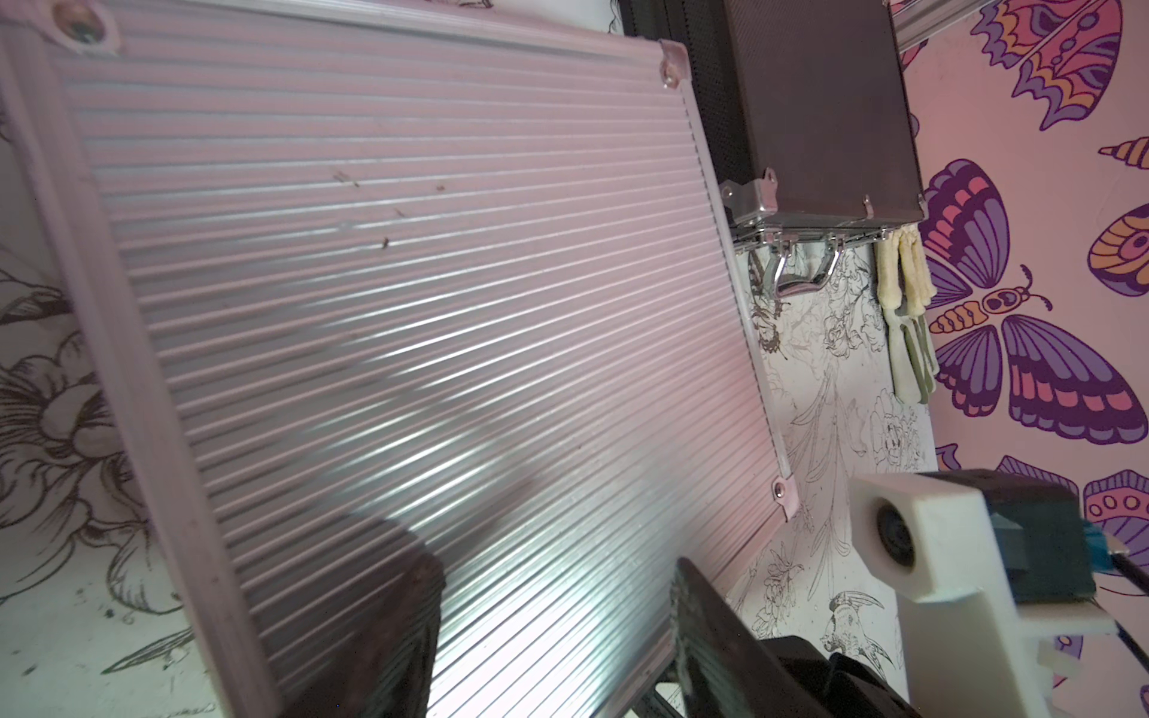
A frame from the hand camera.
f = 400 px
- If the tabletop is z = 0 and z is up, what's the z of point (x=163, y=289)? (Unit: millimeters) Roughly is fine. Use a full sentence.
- Relative to the tabletop, the height of point (x=163, y=289) is 65 mm.
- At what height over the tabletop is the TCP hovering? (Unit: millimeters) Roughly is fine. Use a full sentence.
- The fingertips are 79 mm off the tabletop.
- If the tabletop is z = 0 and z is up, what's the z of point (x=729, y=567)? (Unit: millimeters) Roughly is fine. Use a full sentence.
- Measured up from the tabletop, point (x=729, y=567) is at 64 mm.
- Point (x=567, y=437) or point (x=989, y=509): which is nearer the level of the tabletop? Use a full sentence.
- Of point (x=567, y=437) and point (x=989, y=509), point (x=567, y=437) is lower.
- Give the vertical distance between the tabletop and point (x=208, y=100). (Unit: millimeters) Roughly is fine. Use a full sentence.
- Point (x=208, y=100) is 65 mm above the tabletop.
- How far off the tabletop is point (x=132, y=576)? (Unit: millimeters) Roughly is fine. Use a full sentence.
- Point (x=132, y=576) is 0 mm above the tabletop.
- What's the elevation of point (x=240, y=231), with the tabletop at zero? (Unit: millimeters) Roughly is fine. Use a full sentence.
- Relative to the tabletop, the height of point (x=240, y=231) is 65 mm.
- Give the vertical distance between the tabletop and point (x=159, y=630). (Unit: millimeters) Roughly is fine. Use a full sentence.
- Point (x=159, y=630) is 0 mm above the tabletop.
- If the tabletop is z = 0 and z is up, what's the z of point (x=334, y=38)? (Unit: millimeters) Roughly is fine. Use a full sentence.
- Point (x=334, y=38) is 65 mm above the tabletop.
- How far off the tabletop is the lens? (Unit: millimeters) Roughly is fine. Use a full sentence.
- The camera is 163 mm above the tabletop.
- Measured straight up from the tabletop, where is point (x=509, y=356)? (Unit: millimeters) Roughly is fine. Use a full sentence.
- Measured up from the tabletop, point (x=509, y=356) is at 65 mm.
